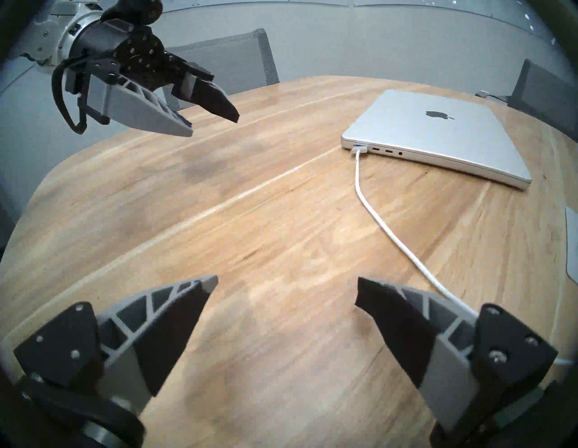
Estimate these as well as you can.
Comparing the point at 115,144 and the point at 245,159, the smaller distance from the camera belongs to the point at 245,159.
Comparing the point at 388,15 with the point at 498,247, the nearer to the camera is the point at 498,247.
Taking the point at 299,148 as the reference, the point at 205,117 is farther away by 17.6 cm.
